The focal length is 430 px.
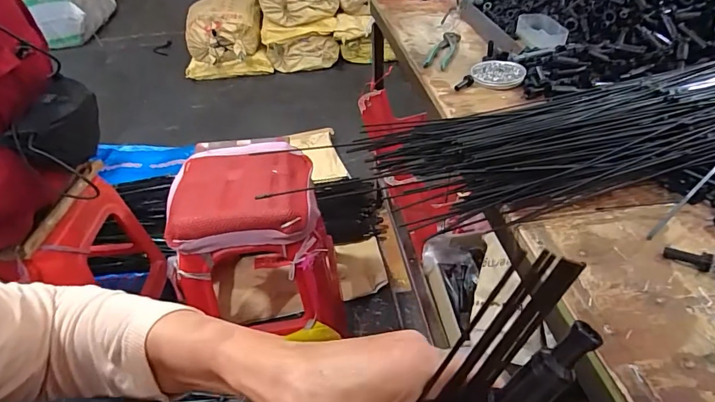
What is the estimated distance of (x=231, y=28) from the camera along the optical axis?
2115 millimetres

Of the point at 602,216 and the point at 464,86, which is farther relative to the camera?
the point at 464,86

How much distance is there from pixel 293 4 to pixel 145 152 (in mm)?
1029

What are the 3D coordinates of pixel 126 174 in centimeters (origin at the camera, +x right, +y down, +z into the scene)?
(-89.8, -10.8, 169.6)

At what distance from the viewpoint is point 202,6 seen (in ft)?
7.456

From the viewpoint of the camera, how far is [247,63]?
221.2 centimetres

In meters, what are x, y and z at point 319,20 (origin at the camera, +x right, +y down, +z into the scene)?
(-0.194, -0.927, 2.159)

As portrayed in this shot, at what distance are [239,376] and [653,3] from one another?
0.896 m

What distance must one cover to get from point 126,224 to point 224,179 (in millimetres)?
302

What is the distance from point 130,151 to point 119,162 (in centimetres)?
6.4

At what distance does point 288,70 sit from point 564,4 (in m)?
1.688

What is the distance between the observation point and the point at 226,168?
99.4 cm

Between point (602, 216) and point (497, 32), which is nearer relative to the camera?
point (602, 216)

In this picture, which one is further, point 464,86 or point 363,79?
point 363,79

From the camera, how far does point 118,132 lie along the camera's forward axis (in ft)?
6.906

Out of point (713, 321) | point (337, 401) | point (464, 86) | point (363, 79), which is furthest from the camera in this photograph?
point (363, 79)

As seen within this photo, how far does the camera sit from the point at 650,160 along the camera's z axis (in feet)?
1.554

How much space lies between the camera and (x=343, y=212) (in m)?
1.418

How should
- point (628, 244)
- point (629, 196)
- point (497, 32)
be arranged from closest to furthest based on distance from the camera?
1. point (628, 244)
2. point (629, 196)
3. point (497, 32)

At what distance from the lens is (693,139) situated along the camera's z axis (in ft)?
1.556

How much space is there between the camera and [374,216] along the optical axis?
144.6 centimetres

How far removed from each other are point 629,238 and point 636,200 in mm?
65

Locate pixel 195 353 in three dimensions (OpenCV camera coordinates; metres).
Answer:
(-0.099, 0.093, 0.271)
